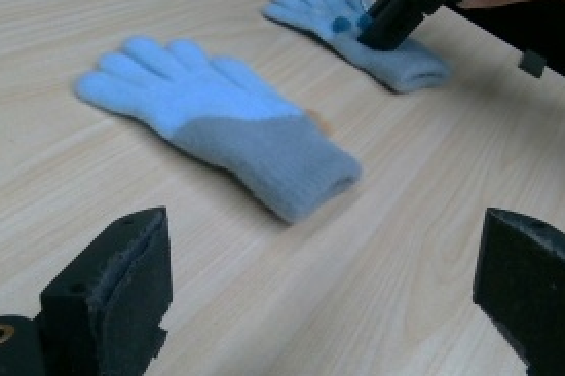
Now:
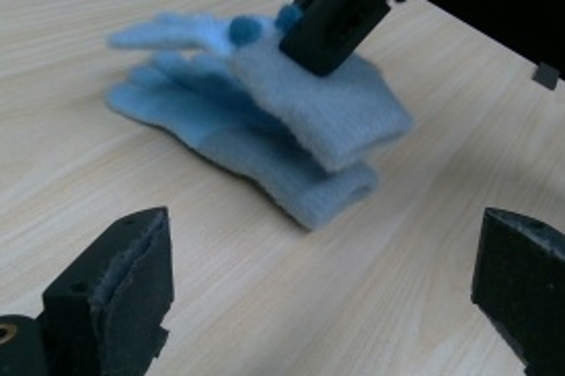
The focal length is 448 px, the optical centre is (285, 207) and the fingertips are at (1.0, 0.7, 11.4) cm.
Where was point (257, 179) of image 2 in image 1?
[235, 171]
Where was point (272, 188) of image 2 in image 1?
[250, 180]
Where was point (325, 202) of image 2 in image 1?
[306, 194]
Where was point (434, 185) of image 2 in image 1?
[419, 176]
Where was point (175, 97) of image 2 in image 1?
[149, 86]
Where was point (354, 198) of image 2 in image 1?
[336, 190]
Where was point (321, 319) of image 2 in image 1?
[301, 316]
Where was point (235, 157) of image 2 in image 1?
[211, 148]
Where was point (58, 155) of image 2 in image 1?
[22, 147]
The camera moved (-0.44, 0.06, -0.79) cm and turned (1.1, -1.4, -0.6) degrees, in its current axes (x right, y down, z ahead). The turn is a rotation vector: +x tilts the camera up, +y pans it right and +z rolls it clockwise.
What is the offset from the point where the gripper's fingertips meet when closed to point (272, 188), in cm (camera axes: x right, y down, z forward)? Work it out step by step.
In image 1: (250, 180)
Lens distortion: small
Corrected for the turn = (250, 180) rotated by (-1.1, 1.4, 0.6) degrees = (261, 188)
Parallax in x = 261 - 272 = -11 px
Pixels from centre = 261 - 285 = -24 px
Depth = (focal length × move right - pixels from centre × move ahead) / parallax = (448 × (-0.44) - (-24) × (-0.79)) / (-11) = (-197.12 - 18.96) / (-11) = -216.08 / (-11) = 19.6 cm
Right of the camera = (x - centre x) × depth / focal length = (272 - 285) × 19.6 / 448 = -0.6 cm
Down from the camera = (y - centre y) × depth / focal length = (188 - 207) × 19.6 / 448 = -0.8 cm
Offset = (right, down, depth) - fingertips = (-0.6, -0.8, 19.6) - (1.0, 0.7, 11.4) = (-1.6, -1.5, 8.2) cm
If I closed now, would that point be between the fingertips? no
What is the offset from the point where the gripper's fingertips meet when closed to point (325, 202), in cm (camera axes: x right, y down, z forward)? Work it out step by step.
In image 1: (306, 194)
Lens distortion: small
Corrected for the turn = (306, 194) rotated by (-1.1, 1.4, 0.6) degrees = (317, 203)
Parallax in x = 317 - 325 = -8 px, too small to triangulate
Estimated depth ≈ 18.8 cm
Right of the camera = (x - centre x) × depth / focal length = (325 - 285) × 18.8 / 448 = 1.7 cm
Down from the camera = (y - centre y) × depth / focal length = (202 - 207) × 18.8 / 448 = -0.2 cm
Offset = (right, down, depth) - fingertips = (1.7, -0.2, 18.8) - (1.0, 0.7, 11.4) = (0.7, -0.9, 7.4) cm
If I closed now, would that point be between the fingertips? no
